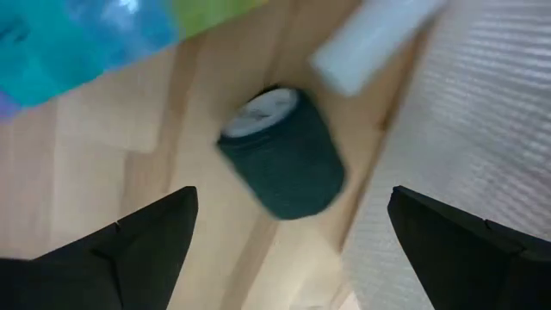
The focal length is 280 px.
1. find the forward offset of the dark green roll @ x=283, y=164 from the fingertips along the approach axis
17 mm forward.
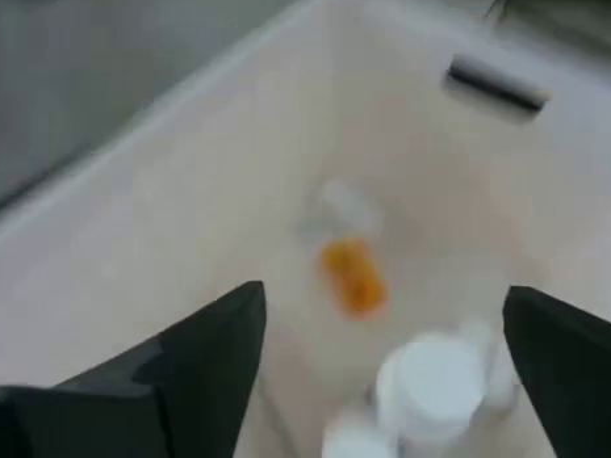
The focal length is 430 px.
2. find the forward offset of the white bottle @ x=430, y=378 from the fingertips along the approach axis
97 mm forward.
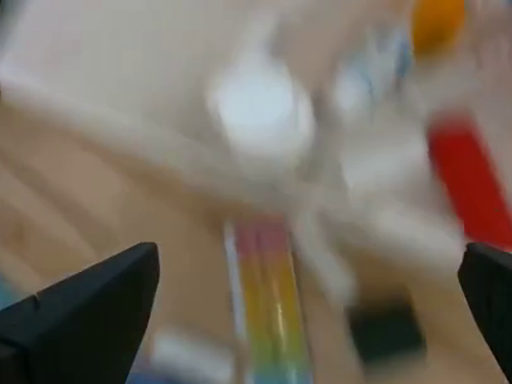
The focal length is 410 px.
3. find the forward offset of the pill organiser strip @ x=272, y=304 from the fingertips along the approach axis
198 mm forward.
